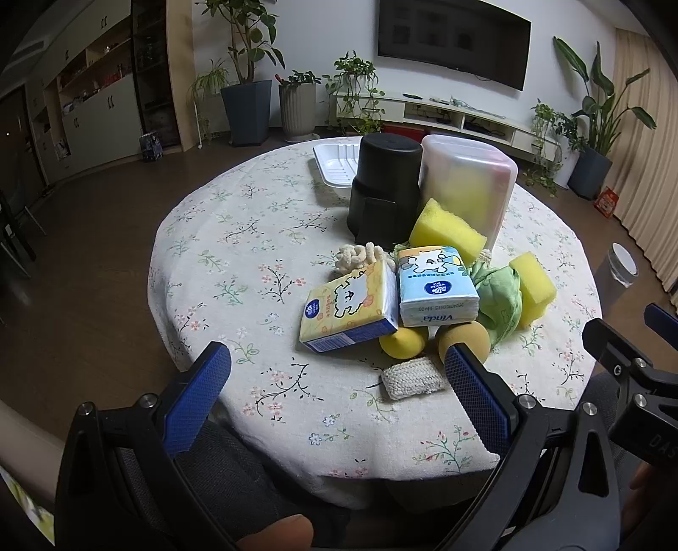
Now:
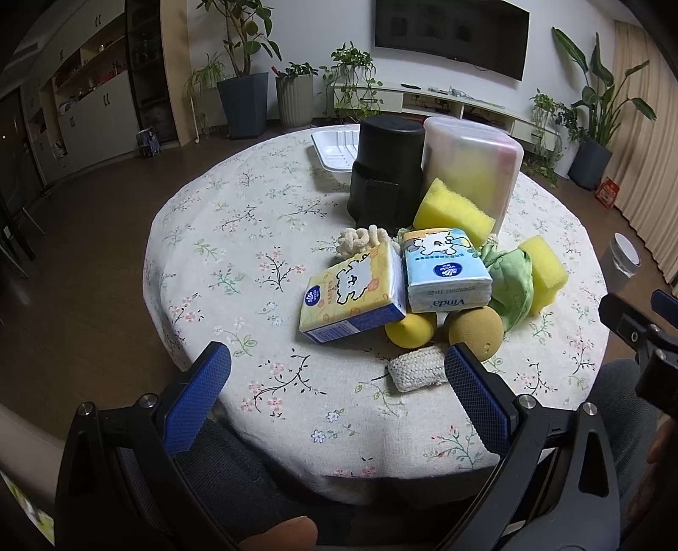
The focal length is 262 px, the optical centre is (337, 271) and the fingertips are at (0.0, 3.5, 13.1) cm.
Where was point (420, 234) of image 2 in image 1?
[414, 252]
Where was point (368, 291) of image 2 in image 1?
[363, 307]
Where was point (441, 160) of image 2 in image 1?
[437, 178]
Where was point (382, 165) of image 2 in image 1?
[379, 183]
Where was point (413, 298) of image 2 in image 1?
[405, 313]
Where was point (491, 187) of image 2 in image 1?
[484, 205]
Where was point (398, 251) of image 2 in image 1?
[392, 268]
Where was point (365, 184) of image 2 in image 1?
[363, 202]
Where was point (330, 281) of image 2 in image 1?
[329, 296]
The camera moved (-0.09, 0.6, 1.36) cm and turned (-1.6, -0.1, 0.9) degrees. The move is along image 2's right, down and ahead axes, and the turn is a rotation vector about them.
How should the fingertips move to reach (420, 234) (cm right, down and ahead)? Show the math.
Match in image 1: (414, 252)
Lens distortion: small
With the camera's turn undone = (414, 252) rotated by (1.6, 0.1, -0.9) degrees = (414, 243)
Disparity in y = 243 - 234 = 9 px, too small to triangulate
Estimated depth ≈ 19.5 cm
Right of the camera ≈ 6.4 cm
Down from the camera ≈ -2.9 cm
Offset = (right, down, depth) - fingertips = (6.4, -2.9, 19.5) - (0.0, 3.5, 13.1) = (6.4, -6.4, 6.4) cm
Between the fingers? no
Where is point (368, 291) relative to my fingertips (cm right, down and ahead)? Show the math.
Match in image 1: (363, 307)
Lens distortion: small
With the camera's turn undone = (363, 307) rotated by (1.6, 0.1, -0.9) degrees = (364, 299)
Disparity in y = 299 - 291 = 8 px, too small to triangulate
Estimated depth ≈ 16.0 cm
Right of the camera = (x - centre x) × depth / focal length = (368 - 337) × 16.0 / 262 = 1.9 cm
Down from the camera = (y - centre y) × depth / focal length = (291 - 271) × 16.0 / 262 = 1.2 cm
Offset = (right, down, depth) - fingertips = (1.9, 1.2, 16.0) - (0.0, 3.5, 13.1) = (1.9, -2.3, 2.9) cm
Between the fingers? no
